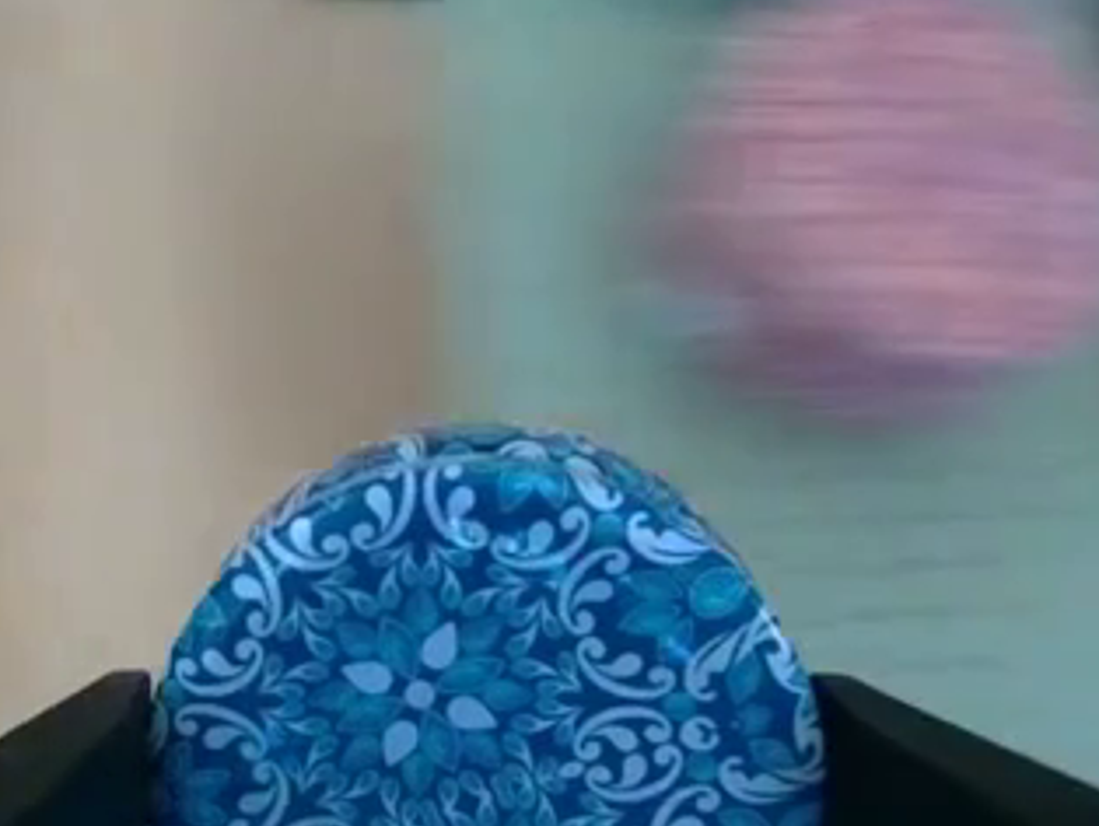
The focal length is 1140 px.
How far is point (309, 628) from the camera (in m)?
0.10
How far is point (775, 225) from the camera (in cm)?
15.0
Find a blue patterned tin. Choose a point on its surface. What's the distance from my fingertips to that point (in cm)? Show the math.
Where the fingertips would meet: pixel (493, 724), depth ≈ 10.9 cm
Blue patterned tin: pixel (488, 782), depth ≈ 9.7 cm
Forward = object depth - fingertip depth = 9.7 - 10.9 = -1.2 cm
Right of the fingertips ≈ -0.2 cm
Down from the fingertips ≈ 0.3 cm
Distance = √(forward² + right² + down²) = √((-1.2)² + (-0.2)² + 0.3²) = 1.3 cm
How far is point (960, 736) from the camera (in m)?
0.09
